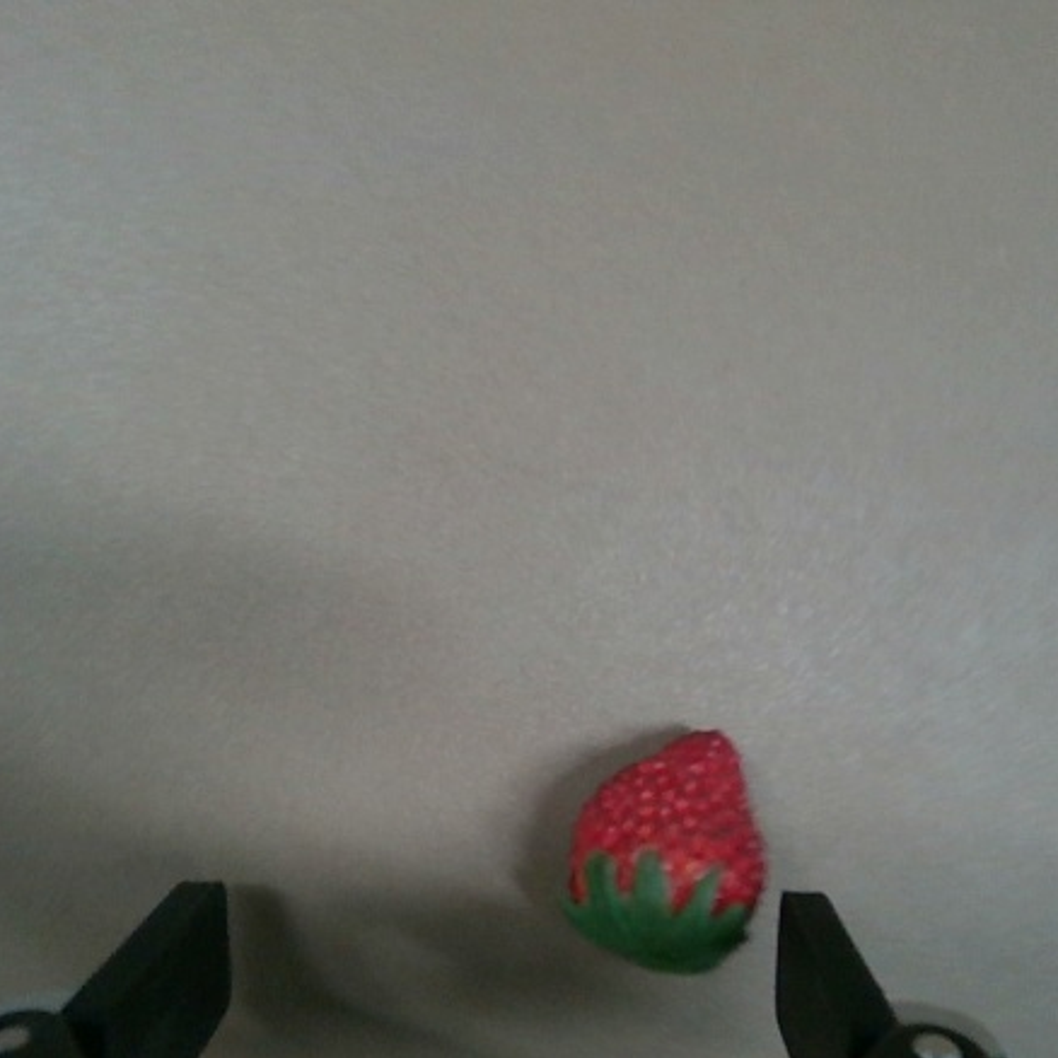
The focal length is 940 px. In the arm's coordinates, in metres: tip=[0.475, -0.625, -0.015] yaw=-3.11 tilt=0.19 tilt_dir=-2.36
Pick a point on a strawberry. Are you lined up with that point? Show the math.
Strawberry: at (665, 882)
Spot straight below the gripper: (504, 944)
Error right in the picture ≈ 0.020 m
Error up in the picture ≈ 0.019 m
Picture right, in the arm's axes = (cos(yaw), sin(yaw)) = (cos(-3.11), sin(-3.11)) = (-1.000, -0.032)
Picture up, in the arm's axes = (-sin(yaw), cos(yaw)) = (0.032, -1.000)
Move = error right × picture right + error up × picture up = 0.020 × (-1.000, -0.032) + 0.019 × (0.032, -1.000) = (-0.019, -0.020) m
Target = tip + move = (0.475, -0.625) + (-0.019, -0.020) = (0.456, -0.645) m
Length of the move = √((-0.019)² + (-0.020)²) = 0.028 m
Lined up (within 0.02 m)? 0.028 ≥ 0.02, so no
